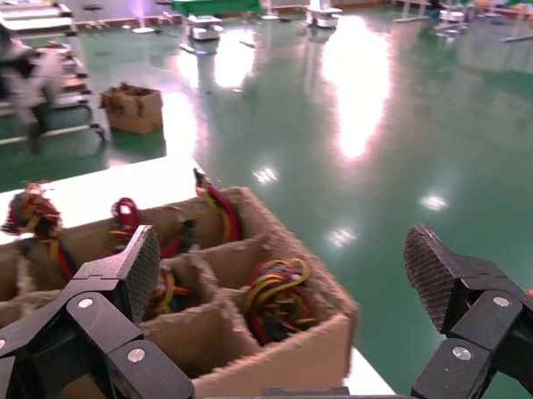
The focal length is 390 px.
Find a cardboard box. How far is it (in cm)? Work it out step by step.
Location: (131, 101)
Edges: (102, 101), (161, 115)
Size in pixels = √((161 - 102)² + (115 - 101)²) = 61 px
Physical size ≈ 46.2 cm
Distance from the camera = focal length × physical size / size in pixels = 390 × 46.2 / 61 = 295.4 cm
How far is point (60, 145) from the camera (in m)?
2.933
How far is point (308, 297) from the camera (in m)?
0.415
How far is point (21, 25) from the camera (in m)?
2.424
